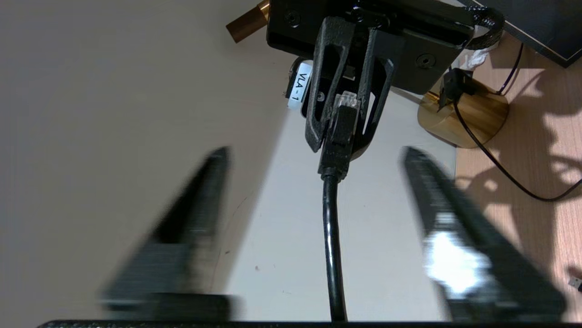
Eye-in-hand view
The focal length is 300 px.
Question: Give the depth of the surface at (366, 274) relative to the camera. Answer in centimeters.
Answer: That's 47.9 cm.

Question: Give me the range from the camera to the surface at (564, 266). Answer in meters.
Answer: 0.371 m or so.

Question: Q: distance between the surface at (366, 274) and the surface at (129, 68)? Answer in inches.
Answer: That's roughly 20.6 in.

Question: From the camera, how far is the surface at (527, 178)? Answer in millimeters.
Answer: Close to 463 mm.

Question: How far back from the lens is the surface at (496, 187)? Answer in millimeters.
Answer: About 513 mm.

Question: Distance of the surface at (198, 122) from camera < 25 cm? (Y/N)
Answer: N.

